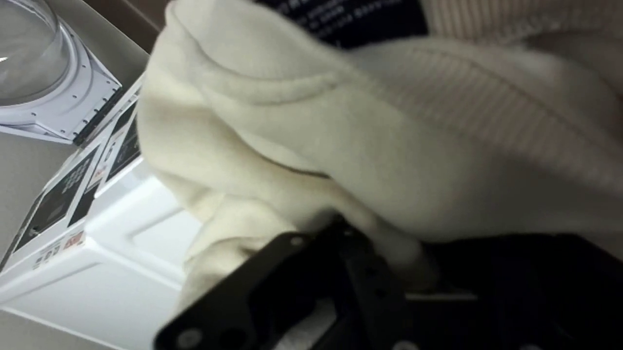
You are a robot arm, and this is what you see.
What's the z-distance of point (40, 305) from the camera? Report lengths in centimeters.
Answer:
72.3 centimeters
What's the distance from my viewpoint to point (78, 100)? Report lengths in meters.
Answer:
1.144 meters
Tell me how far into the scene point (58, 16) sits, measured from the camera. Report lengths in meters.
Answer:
1.199 meters
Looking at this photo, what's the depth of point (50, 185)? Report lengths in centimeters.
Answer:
85.0 centimeters
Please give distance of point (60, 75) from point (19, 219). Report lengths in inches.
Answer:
18.1 inches
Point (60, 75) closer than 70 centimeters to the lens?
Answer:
No
